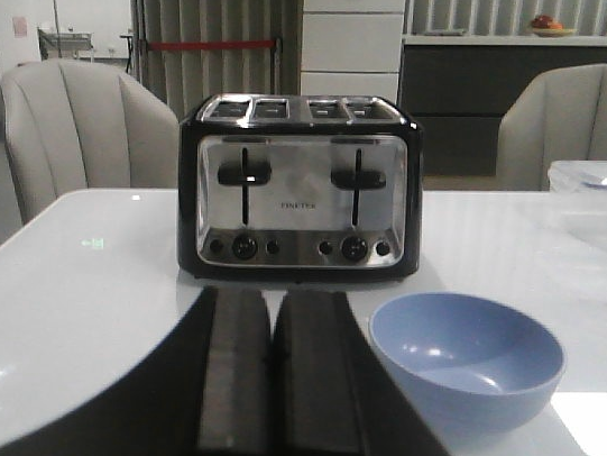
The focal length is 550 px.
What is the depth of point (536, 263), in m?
0.665
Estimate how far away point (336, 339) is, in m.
0.096
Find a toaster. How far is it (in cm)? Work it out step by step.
Position in the image: (300, 187)
Opposite edges: (178, 186), (420, 190)
Apparent size = √((420 − 178)² + (190 − 186)²) = 242 px
Real size ≈ 24.9 cm
Distance = focal length × real size / apparent size = 550 × 24.9 / 242 = 56.6 cm
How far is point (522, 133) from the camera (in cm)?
161.9
